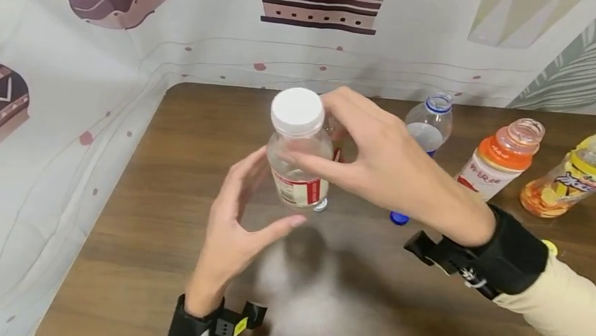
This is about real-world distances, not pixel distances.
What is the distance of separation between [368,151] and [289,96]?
76 millimetres

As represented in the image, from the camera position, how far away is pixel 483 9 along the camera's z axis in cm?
48.6

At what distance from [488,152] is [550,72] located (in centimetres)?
25.9

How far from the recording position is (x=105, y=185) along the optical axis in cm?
60.5

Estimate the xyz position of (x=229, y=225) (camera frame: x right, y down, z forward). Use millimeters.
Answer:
(-69, 64, 347)

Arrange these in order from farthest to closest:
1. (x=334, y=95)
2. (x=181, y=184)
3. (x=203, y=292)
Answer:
1. (x=181, y=184)
2. (x=203, y=292)
3. (x=334, y=95)

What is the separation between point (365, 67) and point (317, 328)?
1.627ft

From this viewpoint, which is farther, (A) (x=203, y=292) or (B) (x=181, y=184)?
(B) (x=181, y=184)

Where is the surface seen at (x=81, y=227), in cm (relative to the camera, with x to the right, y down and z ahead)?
(-35.7, 10.9, 56.5)

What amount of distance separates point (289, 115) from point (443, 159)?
1.874 feet

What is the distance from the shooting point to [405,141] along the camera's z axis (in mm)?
256

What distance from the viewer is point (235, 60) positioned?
2.187ft

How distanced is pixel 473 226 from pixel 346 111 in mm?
135

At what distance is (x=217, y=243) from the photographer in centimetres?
34.6

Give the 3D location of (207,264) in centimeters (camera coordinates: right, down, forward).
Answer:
(-9.2, 10.8, 35.0)

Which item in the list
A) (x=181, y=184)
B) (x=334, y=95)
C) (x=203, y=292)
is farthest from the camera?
(x=181, y=184)

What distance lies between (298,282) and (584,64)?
0.61m

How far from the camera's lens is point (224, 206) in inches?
13.71

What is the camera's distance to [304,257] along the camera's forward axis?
0.54m

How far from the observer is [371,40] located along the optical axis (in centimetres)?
57.0

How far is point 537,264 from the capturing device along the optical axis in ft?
0.85

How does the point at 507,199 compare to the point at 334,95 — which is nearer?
the point at 334,95

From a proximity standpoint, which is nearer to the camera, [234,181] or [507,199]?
[234,181]
